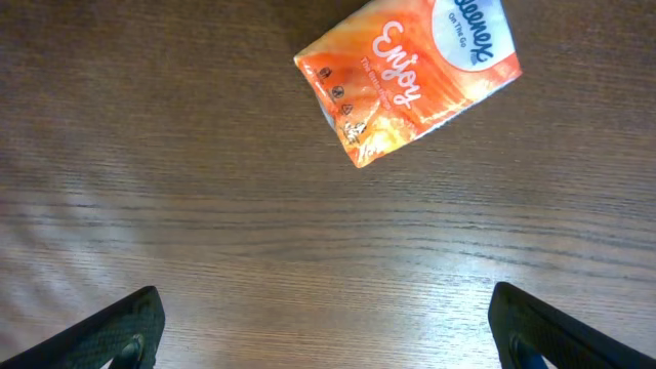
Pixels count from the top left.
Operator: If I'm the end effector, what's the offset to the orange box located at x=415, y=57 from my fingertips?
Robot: You'd move 0.033 m to the right, 0.060 m up and 0.062 m forward.
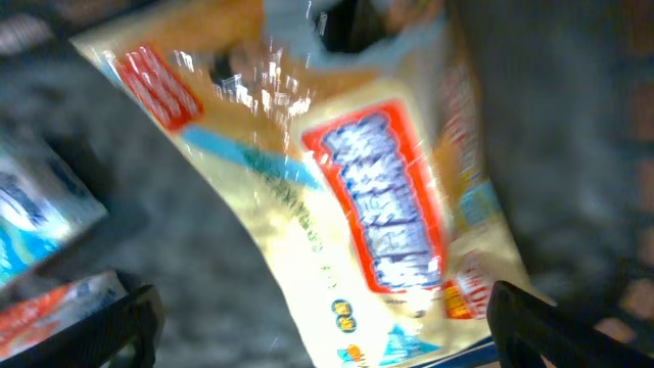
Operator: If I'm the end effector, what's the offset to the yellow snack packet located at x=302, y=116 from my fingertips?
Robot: You'd move 0.012 m to the left, 0.031 m up and 0.088 m forward.
